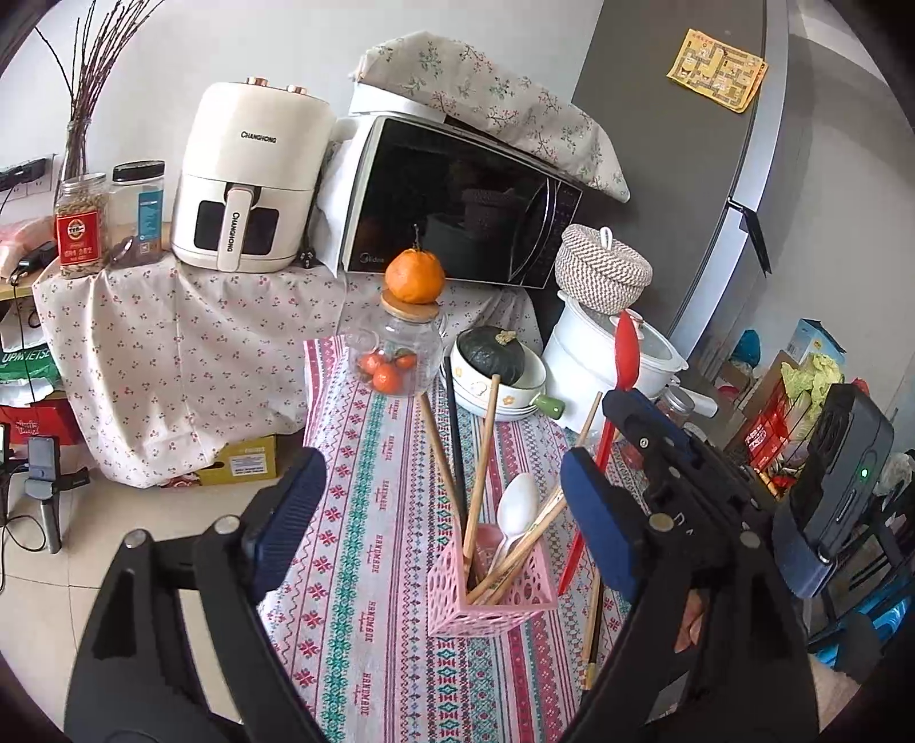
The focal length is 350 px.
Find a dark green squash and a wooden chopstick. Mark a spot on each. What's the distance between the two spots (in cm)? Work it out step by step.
Dark green squash: at (490, 349), depth ≈ 48.1 cm
Wooden chopstick: at (474, 509), depth ≈ 21.5 cm
Difference across the image ≈ 12.1 cm
Depth difference = 48.1 - 21.5 = 26.6 cm
Total distance = √(difference across the image² + depth difference²) = √(12.1² + 26.6²) = 29.2 cm
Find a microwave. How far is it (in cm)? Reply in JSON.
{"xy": [401, 179], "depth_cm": 45.2}
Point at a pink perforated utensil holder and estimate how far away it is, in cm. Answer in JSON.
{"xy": [449, 615], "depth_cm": 20.7}
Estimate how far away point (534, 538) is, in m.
0.24
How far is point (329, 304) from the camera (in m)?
0.56
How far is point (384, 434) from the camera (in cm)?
42.4
